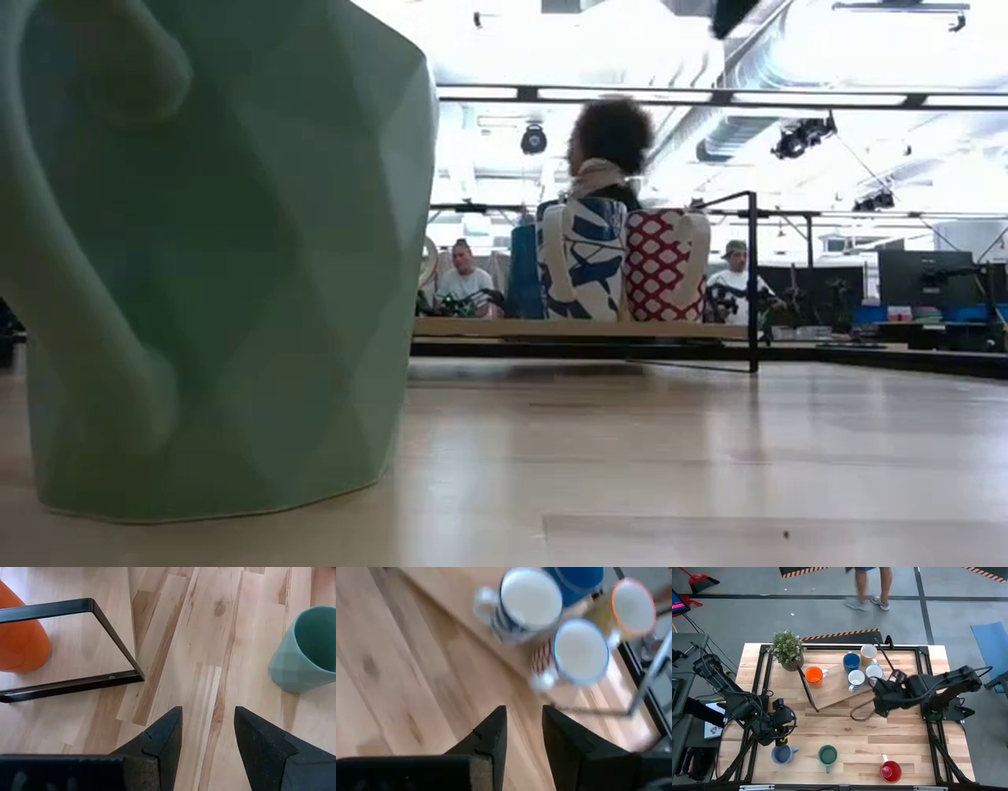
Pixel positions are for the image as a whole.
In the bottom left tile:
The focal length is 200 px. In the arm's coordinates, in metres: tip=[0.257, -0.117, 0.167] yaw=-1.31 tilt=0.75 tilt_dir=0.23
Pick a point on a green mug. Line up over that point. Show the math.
Green mug: pixel (319, 648)
Where the gripper would land: (197, 745)
Gap right in the image ~ 0.171 m
Gap up in the image ~ 0.126 m
Image right, in the arm's axes = (cos(yaw), sin(yaw)) = (cos(-1.31), sin(-1.31)) = (0.258, -0.966)
Image up, in the arm's axes = (-sin(yaw), cos(yaw)) = (0.966, 0.258)
Move = gap right * image right + gap up * image up = 0.171 * (0.258, -0.966) + 0.126 * (0.966, 0.258) = (0.166, -0.133) m
New position = tip + move = (0.257, -0.117) + (0.166, -0.133) = (0.423, -0.250) m
Length of the move = sqrt(0.166**2 + (-0.133)**2) = 0.213 m
Lined up before moving (within 0.02 m)? 0.213 >= 0.02, so no
